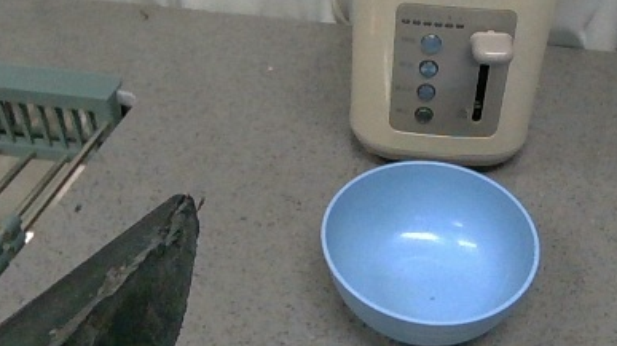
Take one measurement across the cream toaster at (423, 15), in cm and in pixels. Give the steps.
Real span ≈ 14.3 cm
Endpoints: (352, 10), (549, 26)
Apparent span = √((549 - 352)² + (26 - 10)²) = 198 px
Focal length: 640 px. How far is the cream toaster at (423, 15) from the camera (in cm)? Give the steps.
Distance from the camera = focal length × real span / apparent span = 640 × 14.3 / 198 = 46.2 cm
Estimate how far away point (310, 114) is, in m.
0.59
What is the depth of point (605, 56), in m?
0.71
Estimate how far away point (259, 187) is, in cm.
50.1
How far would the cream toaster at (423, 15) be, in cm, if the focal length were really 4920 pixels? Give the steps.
Distance from the camera = focal length × real span / apparent span = 4920 × 14.3 / 198 = 355.3 cm
